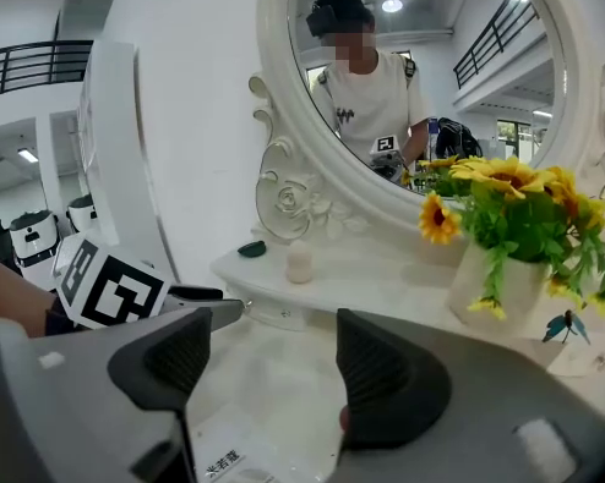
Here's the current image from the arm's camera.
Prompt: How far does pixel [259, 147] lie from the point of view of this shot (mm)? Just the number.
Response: 394

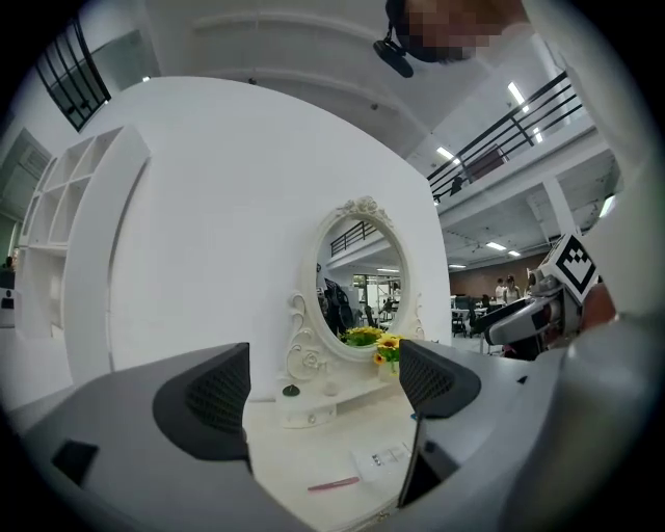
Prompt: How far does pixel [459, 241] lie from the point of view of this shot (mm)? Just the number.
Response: 3415

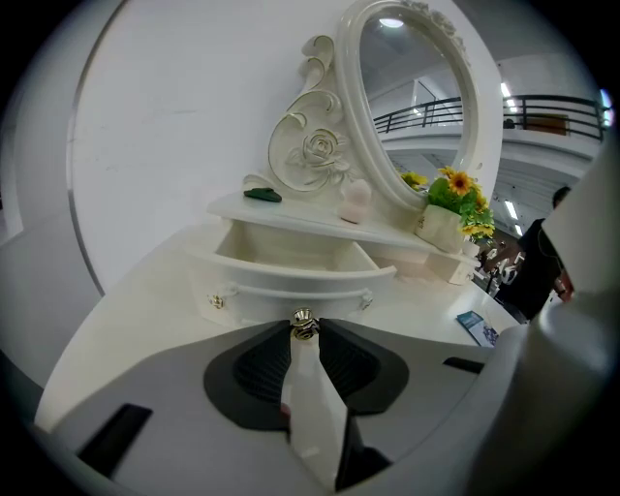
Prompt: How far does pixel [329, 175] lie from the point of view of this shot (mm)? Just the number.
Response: 246

